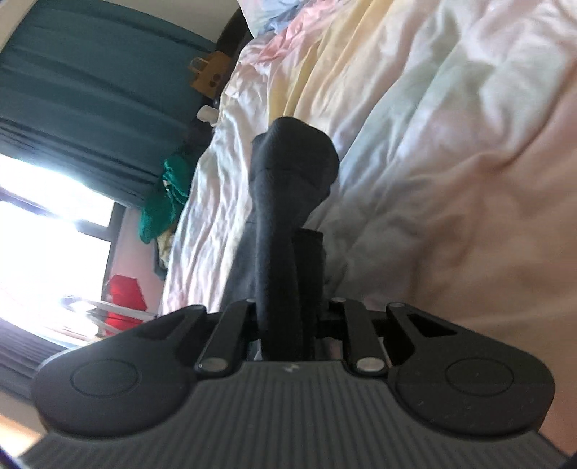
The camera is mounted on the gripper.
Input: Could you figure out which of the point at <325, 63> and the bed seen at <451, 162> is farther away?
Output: The point at <325, 63>.
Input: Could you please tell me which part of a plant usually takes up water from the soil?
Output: The roots usually take up water from the soil.
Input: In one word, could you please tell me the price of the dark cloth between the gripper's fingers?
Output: Unknown.
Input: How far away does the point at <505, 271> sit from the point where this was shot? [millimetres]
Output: 107 mm.
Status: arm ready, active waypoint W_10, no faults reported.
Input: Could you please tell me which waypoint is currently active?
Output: The active waypoint is W_10.
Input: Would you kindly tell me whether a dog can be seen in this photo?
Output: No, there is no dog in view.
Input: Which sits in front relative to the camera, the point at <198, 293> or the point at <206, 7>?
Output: The point at <198, 293>.
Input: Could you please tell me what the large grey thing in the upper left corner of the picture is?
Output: It appears to be a grey curtain.
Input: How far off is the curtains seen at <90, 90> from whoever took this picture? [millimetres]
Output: 1202 mm.
